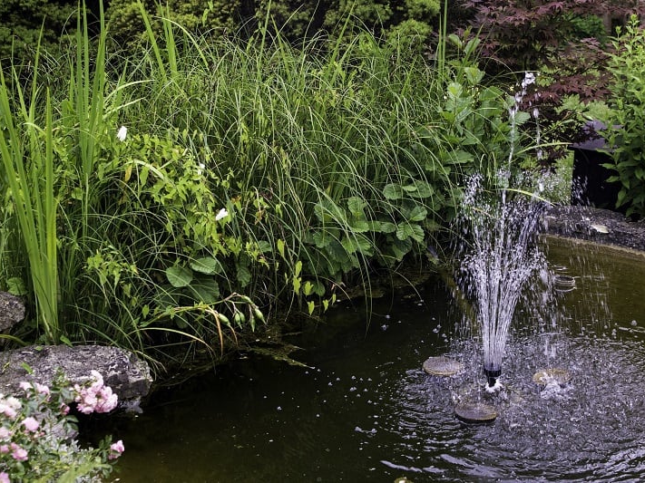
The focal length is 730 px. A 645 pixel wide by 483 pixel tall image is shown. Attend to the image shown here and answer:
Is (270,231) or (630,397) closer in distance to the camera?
(630,397)

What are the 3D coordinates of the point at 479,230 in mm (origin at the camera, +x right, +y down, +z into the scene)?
(1123, -78, 5245)

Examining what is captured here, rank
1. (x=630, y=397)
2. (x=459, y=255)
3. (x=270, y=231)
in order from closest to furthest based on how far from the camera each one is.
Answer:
1. (x=630, y=397)
2. (x=270, y=231)
3. (x=459, y=255)

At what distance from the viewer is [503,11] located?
20.0 ft

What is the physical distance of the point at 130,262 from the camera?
3.74 m

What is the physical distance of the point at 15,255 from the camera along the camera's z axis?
3553 millimetres

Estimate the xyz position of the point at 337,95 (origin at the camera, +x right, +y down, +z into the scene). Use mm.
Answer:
(89, -893, 4492)

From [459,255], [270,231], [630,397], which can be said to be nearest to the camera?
[630,397]

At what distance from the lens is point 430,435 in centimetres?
316

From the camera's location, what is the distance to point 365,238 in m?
4.37

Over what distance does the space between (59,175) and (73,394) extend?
1567 millimetres

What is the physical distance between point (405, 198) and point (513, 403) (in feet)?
5.62

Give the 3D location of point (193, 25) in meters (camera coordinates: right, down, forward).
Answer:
(-1.28, -2.14, 7.28)

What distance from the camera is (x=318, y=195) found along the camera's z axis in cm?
420

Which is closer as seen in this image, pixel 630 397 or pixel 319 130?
pixel 630 397

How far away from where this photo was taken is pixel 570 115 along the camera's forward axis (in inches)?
241

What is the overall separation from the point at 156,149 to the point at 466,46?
2.71 metres

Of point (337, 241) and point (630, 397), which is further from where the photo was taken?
point (337, 241)

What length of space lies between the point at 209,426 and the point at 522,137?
338cm

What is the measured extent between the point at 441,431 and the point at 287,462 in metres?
0.69

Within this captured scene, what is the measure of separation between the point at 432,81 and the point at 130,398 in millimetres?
3243

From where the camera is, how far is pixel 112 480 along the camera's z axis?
2.86m

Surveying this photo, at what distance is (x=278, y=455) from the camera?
3.07 m
